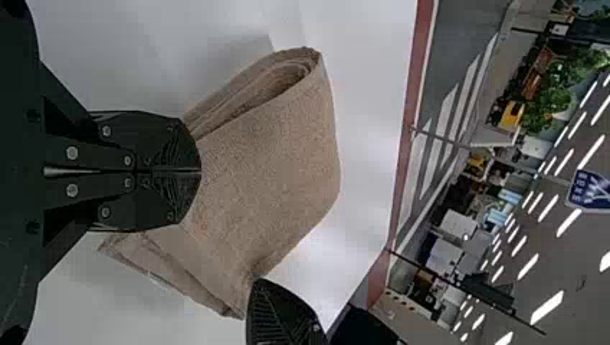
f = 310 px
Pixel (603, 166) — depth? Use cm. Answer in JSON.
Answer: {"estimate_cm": 659.6}
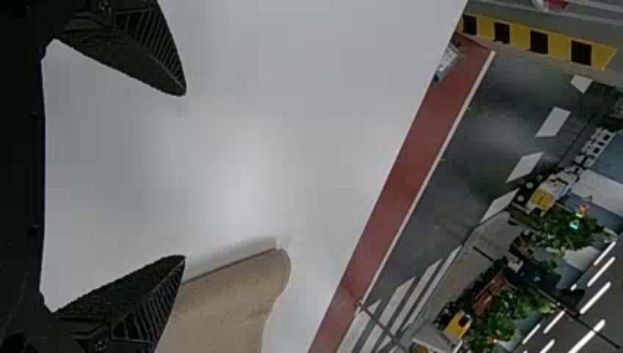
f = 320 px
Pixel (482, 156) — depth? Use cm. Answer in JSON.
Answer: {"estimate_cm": 387.9}
